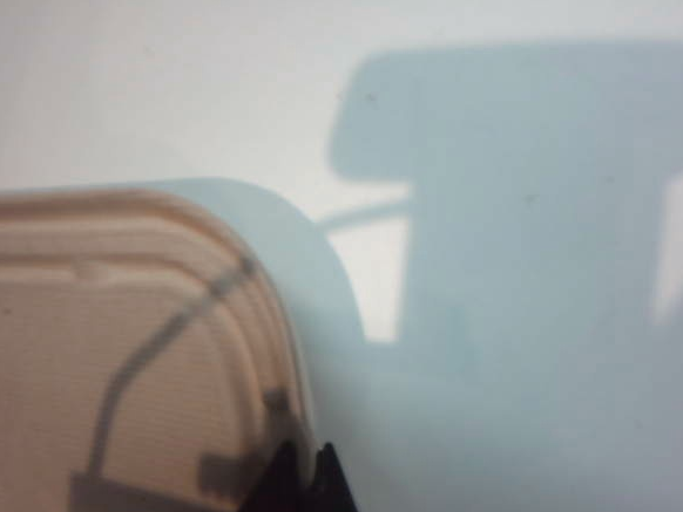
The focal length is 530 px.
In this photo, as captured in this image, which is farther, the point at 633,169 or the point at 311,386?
the point at 311,386

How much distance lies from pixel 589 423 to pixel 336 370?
0.197 ft

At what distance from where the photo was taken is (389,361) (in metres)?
0.13

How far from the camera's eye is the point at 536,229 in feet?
0.39

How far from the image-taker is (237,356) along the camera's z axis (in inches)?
5.01

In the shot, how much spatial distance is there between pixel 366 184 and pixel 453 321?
0.127 feet

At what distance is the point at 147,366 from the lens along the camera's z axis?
0.442ft

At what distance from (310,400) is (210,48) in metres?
0.09

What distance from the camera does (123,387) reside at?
13.7 centimetres

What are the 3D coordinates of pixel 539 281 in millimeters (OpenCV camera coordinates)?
(45, 6, 119)

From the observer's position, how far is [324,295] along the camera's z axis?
0.440ft

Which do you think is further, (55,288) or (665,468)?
(55,288)

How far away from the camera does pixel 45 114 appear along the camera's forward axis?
0.15 metres

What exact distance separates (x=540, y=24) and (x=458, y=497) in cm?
11.1

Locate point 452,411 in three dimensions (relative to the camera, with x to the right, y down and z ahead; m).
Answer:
(0.027, 0.038, 0.128)

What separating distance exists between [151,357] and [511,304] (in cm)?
8.8

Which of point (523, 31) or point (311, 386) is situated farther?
point (311, 386)

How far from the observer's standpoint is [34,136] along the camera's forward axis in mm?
154

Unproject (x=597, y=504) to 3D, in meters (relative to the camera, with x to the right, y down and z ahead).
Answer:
(0.058, 0.057, 0.120)

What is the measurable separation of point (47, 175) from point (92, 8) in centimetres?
4.7

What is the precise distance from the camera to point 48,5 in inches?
5.85
